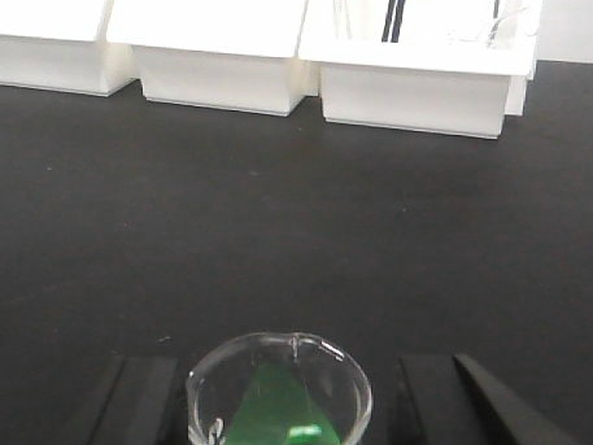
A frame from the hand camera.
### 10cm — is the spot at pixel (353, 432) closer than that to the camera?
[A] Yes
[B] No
[B] No

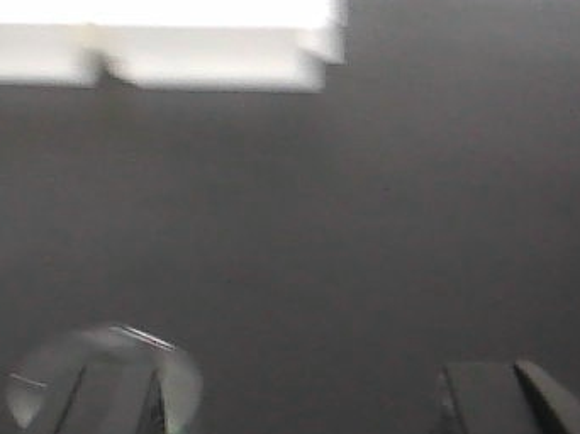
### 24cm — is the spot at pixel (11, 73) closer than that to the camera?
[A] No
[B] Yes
[A] No

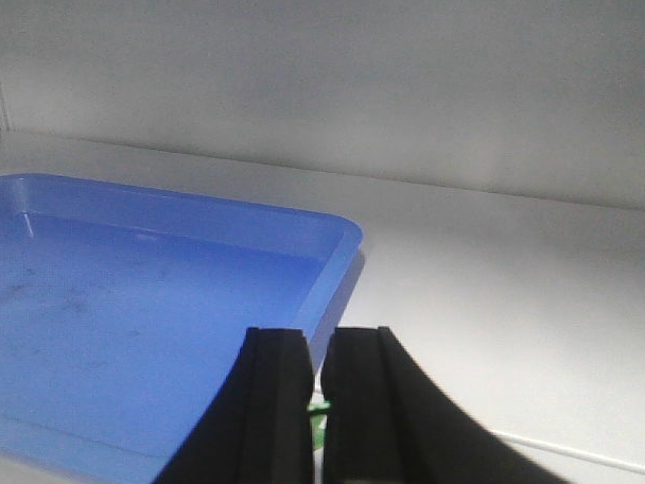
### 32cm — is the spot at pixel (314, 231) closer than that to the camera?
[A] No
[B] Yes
[A] No

